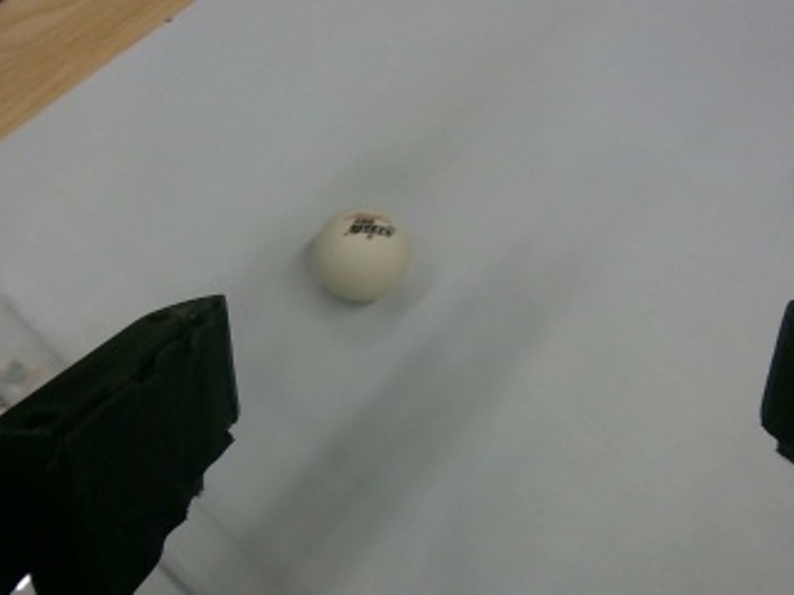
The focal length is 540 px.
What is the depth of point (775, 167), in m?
0.280
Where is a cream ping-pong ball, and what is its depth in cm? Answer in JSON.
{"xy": [363, 241], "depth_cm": 21.2}
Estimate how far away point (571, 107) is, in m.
0.283
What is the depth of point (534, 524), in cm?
22.0
